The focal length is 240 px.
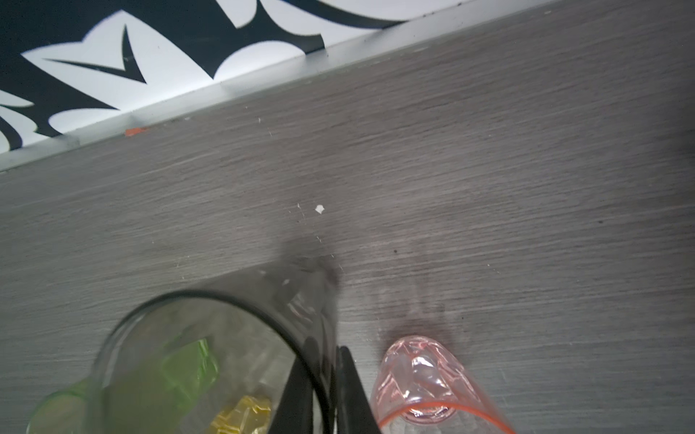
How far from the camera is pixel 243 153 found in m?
0.232

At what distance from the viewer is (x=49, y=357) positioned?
0.278m

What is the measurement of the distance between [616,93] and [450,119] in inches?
4.37

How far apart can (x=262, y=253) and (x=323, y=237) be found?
0.061 m

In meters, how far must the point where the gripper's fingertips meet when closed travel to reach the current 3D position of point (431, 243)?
0.134

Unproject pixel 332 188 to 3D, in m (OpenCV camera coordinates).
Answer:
(-0.001, -0.025, 0.214)

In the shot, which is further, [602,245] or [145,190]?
[145,190]

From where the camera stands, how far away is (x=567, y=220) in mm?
179

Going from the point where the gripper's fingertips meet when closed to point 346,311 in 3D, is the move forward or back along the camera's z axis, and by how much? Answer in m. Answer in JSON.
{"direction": "forward", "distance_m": 0.116}

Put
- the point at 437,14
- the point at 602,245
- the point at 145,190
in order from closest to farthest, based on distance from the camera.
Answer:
the point at 602,245 → the point at 437,14 → the point at 145,190

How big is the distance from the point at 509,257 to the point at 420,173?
3.57 inches

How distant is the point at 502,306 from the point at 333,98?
211 mm

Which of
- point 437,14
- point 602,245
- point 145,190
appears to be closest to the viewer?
point 602,245

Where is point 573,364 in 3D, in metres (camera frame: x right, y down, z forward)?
(0.175, 0.099, 0.177)

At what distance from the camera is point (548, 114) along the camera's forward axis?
0.600 feet

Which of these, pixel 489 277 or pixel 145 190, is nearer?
pixel 489 277

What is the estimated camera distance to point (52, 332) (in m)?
0.277

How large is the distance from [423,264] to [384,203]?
57mm

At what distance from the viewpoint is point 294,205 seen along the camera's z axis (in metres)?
0.221

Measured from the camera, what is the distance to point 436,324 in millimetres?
196

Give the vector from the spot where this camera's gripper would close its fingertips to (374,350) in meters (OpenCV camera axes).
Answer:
(0.035, 0.054, 0.110)

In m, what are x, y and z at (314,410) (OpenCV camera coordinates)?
(-0.005, 0.047, 0.063)

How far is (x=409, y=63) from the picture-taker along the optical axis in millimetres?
203

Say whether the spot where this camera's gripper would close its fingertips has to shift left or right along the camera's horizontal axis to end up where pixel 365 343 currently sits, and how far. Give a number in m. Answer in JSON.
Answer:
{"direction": "right", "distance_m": 0.028}

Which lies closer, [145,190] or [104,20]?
[104,20]

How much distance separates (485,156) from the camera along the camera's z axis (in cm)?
19.1
